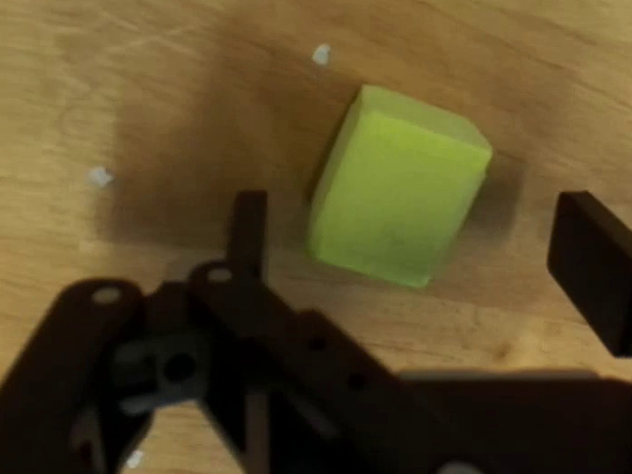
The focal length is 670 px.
From the viewpoint of this photo, the yellow box-shaped block is 5.7 inches away.
To grasp the yellow box-shaped block, the gripper must open about 1.3 inches.
